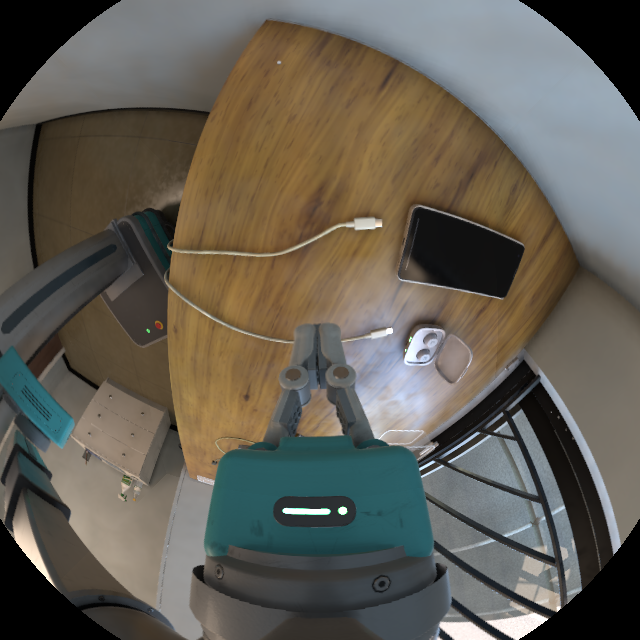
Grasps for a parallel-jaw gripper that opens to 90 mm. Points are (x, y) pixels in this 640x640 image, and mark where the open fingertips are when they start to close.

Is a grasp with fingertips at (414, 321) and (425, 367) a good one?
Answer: Yes

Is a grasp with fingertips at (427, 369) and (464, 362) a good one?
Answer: Yes

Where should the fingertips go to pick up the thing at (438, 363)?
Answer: [[399, 361], [460, 331]]

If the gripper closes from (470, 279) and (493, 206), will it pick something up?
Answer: No

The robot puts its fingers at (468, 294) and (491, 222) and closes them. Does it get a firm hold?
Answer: Yes

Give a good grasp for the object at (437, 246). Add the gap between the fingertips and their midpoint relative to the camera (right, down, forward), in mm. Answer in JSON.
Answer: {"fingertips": [[454, 292], [479, 217]], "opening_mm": 90, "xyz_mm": [158, -68, 201]}

